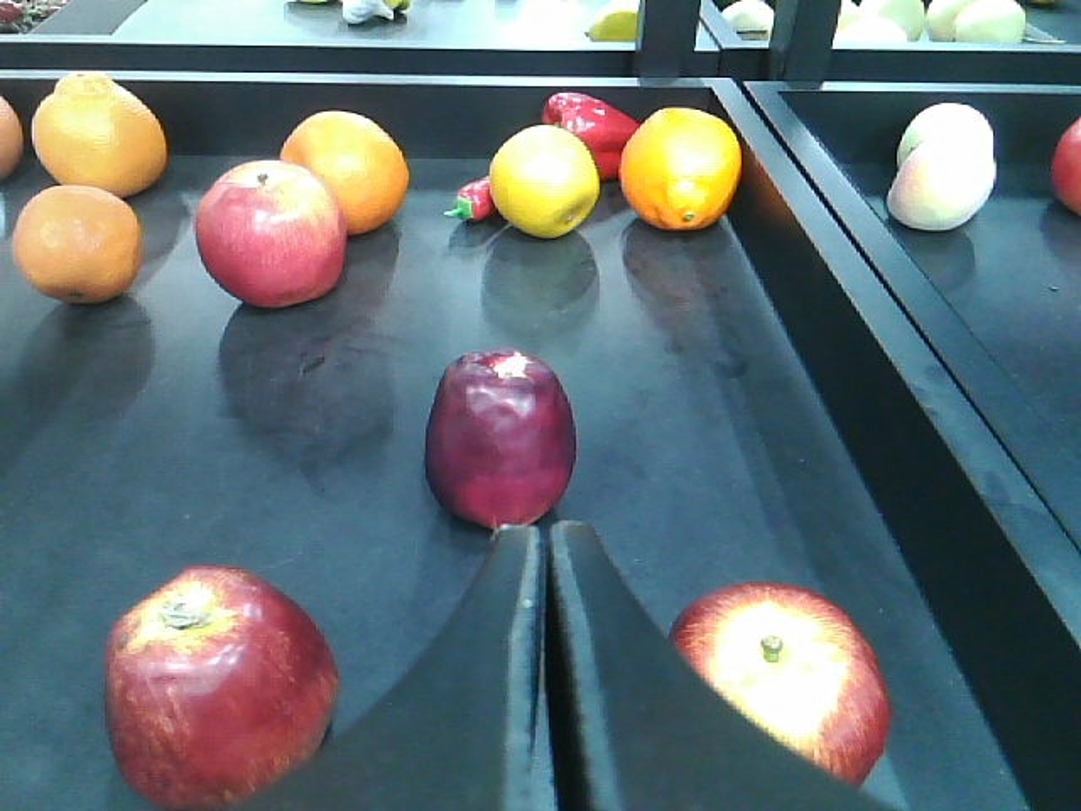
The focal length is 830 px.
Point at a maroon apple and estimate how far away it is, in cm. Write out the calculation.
Position in the image: (500, 440)
Opposite edges: (426, 438), (575, 438)
Size in the image = 575 − 426 = 149 px
Physical size ≈ 7.1 cm
Depth = focal length × physical size ÷ size in the image = 830 × 7.1 ÷ 149 = 39.6 cm
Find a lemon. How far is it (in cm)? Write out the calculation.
Position in the image: (543, 173)
Opposite edges: (505, 141), (584, 220)
Size in the image = √((584 − 505)² + (220 − 141)²) = 112 px
Physical size ≈ 8.5 cm
Depth = focal length × physical size ÷ size in the image = 830 × 8.5 ÷ 112 = 63.0 cm
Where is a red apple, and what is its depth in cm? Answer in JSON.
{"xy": [220, 666], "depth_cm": 27.0}
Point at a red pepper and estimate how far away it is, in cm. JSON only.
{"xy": [602, 125], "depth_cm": 72.7}
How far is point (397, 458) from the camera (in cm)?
46.3
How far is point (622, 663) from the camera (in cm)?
8.1
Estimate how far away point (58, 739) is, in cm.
32.8
